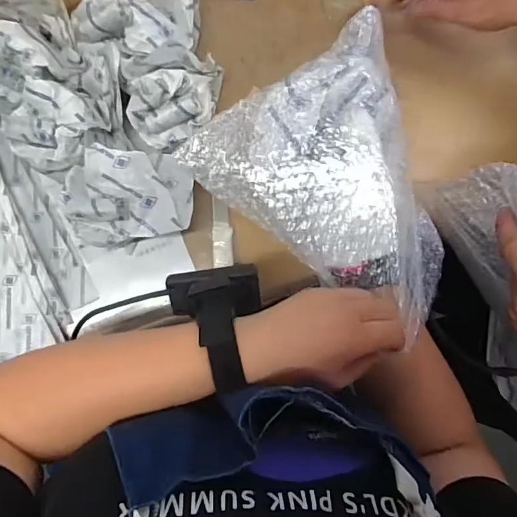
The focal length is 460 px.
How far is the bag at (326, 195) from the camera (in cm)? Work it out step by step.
Edge pixels: (237, 102), (412, 341)
Actual size ~ 22.7 cm
Size in the image = sqrt((412 - 237)**2 + (341 - 102)**2) = 296 px
Distance = focal length * actual size / size in the image = 460 * 22.7 / 296 = 35.3 cm
